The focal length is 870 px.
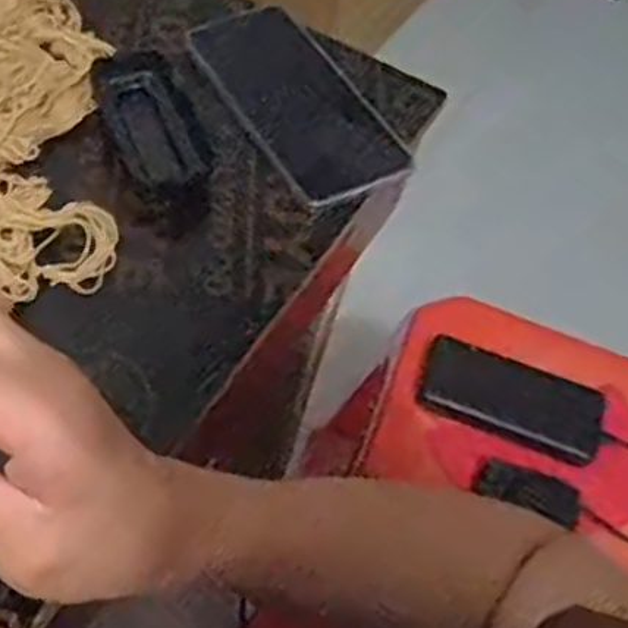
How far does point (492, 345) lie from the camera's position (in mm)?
932

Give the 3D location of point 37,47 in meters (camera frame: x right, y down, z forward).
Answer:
(-0.175, -0.170, 0.522)

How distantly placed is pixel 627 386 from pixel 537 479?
0.16 m

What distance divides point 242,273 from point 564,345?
0.54m

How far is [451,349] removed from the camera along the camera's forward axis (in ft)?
2.99

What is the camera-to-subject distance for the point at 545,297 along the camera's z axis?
0.94 metres

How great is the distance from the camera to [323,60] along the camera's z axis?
0.57m

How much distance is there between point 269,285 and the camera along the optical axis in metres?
0.50

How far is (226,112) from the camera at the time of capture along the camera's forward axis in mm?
544

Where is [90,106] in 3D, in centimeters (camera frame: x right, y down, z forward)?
(-14.0, -13.1, 52.5)

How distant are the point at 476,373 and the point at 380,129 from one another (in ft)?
1.31

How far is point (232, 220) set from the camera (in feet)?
1.66

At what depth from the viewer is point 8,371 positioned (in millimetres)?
255

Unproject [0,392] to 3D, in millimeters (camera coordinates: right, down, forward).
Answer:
(-92, 23, 248)

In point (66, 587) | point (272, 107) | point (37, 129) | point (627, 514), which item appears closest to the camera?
point (66, 587)

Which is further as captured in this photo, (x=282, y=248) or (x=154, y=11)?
(x=154, y=11)

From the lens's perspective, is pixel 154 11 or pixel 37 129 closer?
pixel 37 129

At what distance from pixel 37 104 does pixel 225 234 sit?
14.3 cm

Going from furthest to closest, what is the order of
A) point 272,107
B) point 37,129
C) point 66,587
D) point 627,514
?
point 627,514, point 272,107, point 37,129, point 66,587

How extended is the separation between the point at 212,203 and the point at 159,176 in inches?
1.44

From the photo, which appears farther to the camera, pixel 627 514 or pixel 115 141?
pixel 627 514

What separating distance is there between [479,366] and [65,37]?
0.54 meters

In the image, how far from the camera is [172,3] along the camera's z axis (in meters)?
0.60
